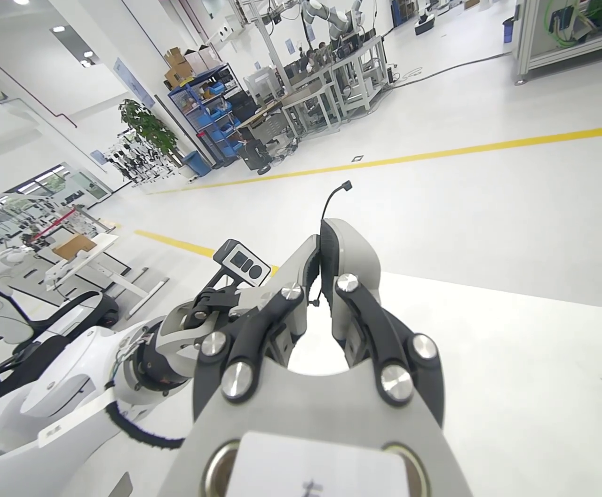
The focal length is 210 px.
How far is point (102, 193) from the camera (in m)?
5.734
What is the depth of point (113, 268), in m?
2.784
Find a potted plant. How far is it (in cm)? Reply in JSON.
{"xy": [137, 116], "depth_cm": 419.4}
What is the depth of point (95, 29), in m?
3.532
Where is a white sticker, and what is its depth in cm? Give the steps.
Pixel: (273, 465)
Edges: (234, 464), (404, 464)
Size in pixels = 404 - 234 = 170 px
Actual size ≈ 3.6 cm
Distance from the camera = focal length · actual size / size in pixels = 210 · 3.6 / 170 = 4.4 cm
